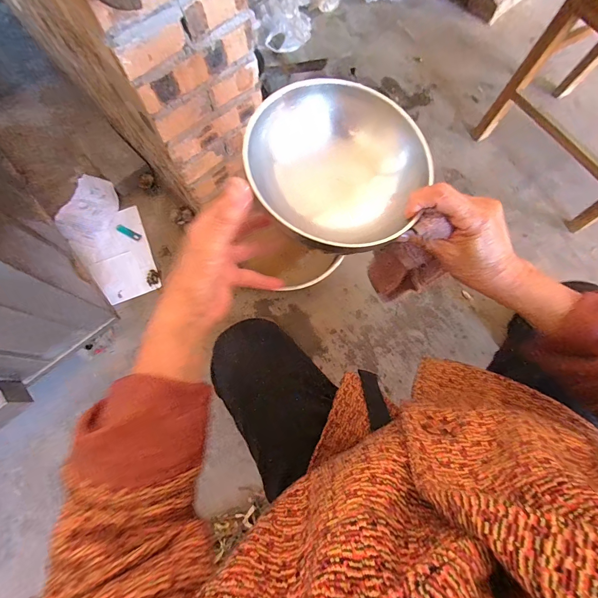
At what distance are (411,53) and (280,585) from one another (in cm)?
140.9

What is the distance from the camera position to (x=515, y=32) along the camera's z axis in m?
1.190

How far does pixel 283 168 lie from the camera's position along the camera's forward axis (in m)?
0.309

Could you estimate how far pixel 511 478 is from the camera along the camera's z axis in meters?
0.203

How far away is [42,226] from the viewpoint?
737 mm

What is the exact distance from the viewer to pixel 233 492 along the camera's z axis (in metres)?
0.760

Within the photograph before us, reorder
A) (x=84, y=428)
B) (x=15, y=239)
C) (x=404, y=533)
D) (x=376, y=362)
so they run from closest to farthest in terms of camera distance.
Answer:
(x=404, y=533)
(x=84, y=428)
(x=15, y=239)
(x=376, y=362)

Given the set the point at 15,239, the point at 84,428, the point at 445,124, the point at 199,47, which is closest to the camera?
the point at 84,428

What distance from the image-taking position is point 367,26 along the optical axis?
1096mm

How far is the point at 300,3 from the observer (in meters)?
1.110

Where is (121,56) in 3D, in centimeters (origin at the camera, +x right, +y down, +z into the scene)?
(-25.1, -34.3, 46.2)

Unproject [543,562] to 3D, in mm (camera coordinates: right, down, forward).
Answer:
(104, 112, 141)

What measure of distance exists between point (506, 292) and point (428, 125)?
3.047ft

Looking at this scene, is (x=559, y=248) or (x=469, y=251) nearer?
(x=469, y=251)

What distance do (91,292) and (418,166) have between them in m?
0.692

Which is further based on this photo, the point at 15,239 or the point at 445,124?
the point at 445,124

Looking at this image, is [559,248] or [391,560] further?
[559,248]

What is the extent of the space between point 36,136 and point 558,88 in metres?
1.664

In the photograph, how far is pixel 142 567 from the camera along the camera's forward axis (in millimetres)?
220

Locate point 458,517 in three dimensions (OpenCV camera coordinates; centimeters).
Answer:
(8.5, 11.7, 17.7)

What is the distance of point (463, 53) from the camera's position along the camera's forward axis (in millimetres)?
1097

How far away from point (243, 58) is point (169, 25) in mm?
156

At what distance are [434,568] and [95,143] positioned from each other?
133.7 centimetres
